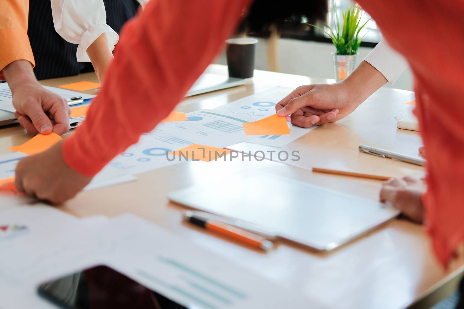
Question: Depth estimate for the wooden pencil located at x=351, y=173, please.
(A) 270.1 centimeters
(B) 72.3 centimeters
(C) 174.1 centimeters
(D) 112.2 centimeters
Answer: (D) 112.2 centimeters

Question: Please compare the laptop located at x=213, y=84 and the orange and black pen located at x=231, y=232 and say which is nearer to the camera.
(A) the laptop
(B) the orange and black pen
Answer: (B) the orange and black pen

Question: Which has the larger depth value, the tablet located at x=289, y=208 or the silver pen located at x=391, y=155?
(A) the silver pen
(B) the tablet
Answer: (A) the silver pen

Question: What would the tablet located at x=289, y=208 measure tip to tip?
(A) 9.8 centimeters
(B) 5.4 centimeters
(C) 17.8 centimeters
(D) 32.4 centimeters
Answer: (D) 32.4 centimeters

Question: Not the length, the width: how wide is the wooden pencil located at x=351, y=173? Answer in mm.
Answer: 6 millimeters

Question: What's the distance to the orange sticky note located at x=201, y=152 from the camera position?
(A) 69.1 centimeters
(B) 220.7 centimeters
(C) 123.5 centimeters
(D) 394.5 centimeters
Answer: (C) 123.5 centimeters

